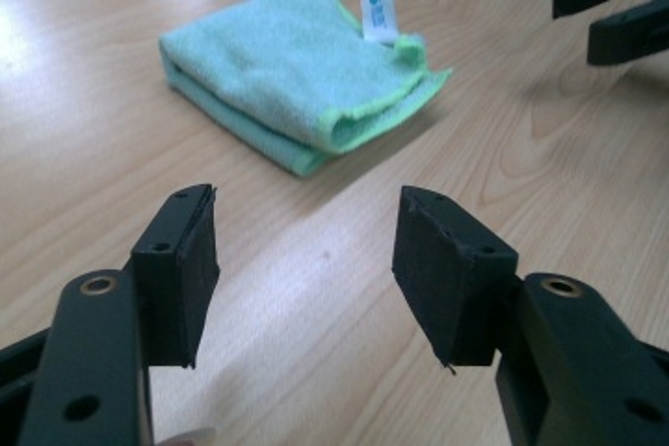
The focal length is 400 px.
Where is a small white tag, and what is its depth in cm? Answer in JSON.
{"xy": [380, 26], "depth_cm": 24.6}
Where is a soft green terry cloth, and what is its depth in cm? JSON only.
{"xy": [309, 88], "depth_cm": 19.6}
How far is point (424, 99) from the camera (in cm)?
21.5
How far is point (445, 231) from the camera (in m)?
0.08
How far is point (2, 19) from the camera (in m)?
0.27
